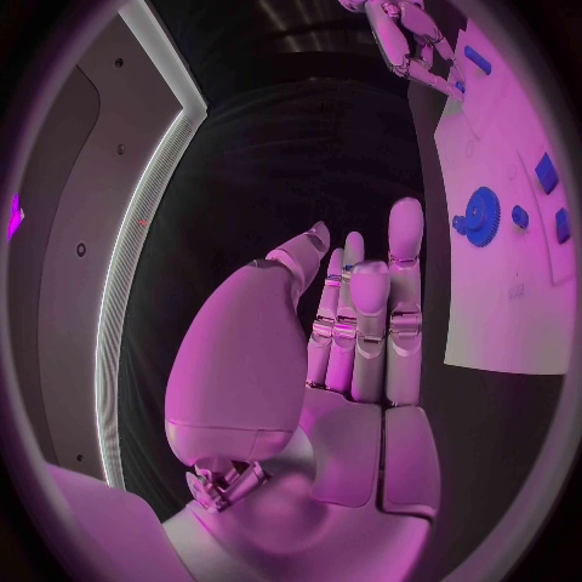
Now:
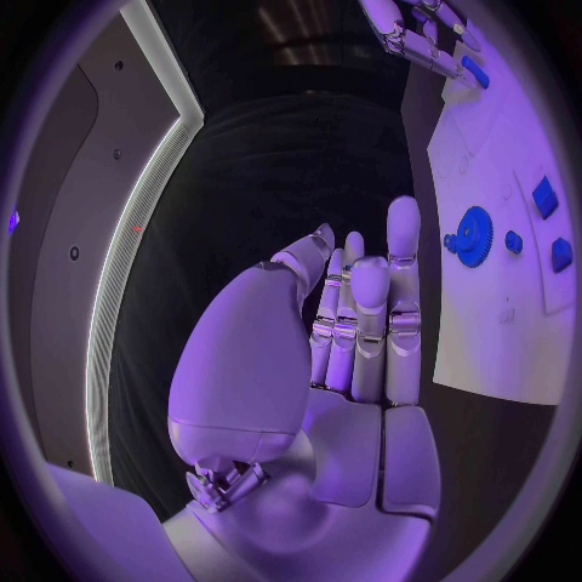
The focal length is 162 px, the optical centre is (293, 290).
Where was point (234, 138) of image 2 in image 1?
[238, 128]
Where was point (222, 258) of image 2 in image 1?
[230, 247]
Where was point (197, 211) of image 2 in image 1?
[203, 202]
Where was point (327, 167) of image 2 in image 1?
[334, 154]
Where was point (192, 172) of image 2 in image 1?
[197, 164]
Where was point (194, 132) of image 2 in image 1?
[198, 124]
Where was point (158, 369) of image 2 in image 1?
[167, 360]
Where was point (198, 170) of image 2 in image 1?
[203, 161]
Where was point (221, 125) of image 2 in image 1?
[224, 115]
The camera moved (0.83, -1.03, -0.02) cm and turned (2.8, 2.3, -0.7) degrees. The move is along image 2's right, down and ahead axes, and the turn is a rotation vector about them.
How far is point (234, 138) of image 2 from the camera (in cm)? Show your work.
Same point in image 1: (238, 128)
Lens distortion: too large to triangulate
Estimated depth ≈ 88.2 cm
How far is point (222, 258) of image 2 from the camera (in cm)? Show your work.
Same point in image 1: (230, 247)
Lens distortion: too large to triangulate
Estimated depth ≈ 69.6 cm
